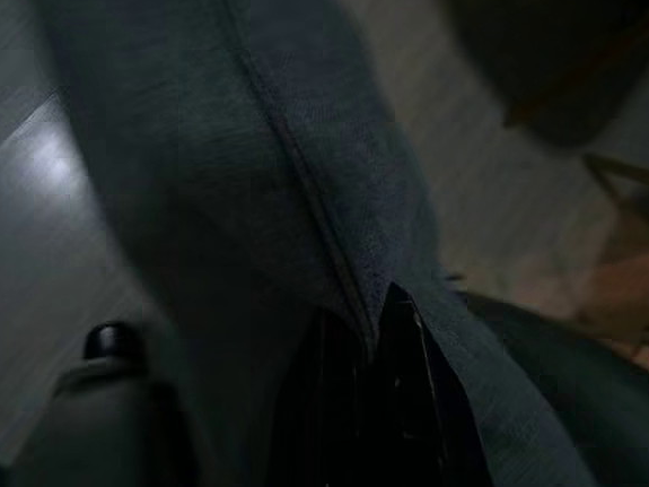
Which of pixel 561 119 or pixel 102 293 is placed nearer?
pixel 102 293

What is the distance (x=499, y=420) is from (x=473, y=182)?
748mm

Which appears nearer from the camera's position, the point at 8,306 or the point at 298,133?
the point at 298,133

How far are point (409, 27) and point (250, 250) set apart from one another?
0.757 meters

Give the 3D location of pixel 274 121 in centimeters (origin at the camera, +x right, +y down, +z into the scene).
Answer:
(-1.0, -2.4, 9.1)

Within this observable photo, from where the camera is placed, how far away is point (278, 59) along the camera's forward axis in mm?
103

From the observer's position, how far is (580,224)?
34.91 inches

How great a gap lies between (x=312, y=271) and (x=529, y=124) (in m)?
0.885

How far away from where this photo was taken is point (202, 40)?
0.106 m

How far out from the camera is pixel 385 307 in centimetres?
8.0

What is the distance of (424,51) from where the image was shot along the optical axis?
75.8 centimetres

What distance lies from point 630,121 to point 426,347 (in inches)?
43.26

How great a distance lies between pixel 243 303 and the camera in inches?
4.10

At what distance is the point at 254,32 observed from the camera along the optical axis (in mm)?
106

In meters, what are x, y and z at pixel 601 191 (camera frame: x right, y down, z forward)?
(0.549, -0.103, 0.908)

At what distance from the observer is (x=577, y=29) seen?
0.884 metres

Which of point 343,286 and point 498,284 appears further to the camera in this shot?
point 498,284

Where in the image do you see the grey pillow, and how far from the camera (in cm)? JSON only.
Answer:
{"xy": [299, 192], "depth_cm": 8.4}
